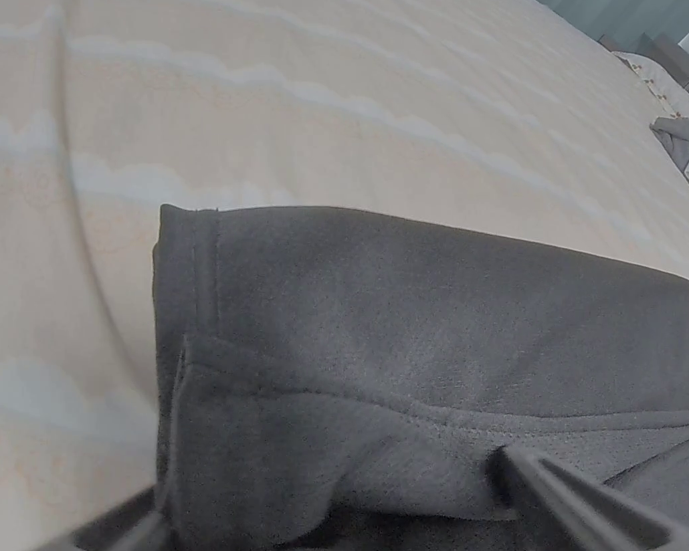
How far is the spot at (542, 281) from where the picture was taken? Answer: About 15.5cm
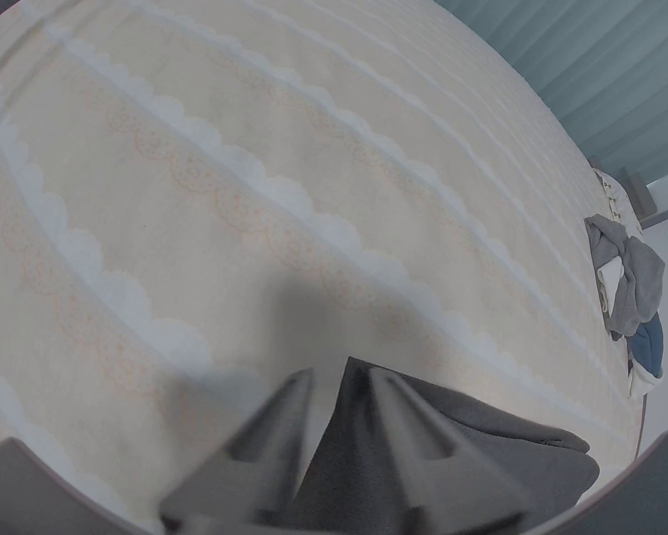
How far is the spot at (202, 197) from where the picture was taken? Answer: About 9.3cm
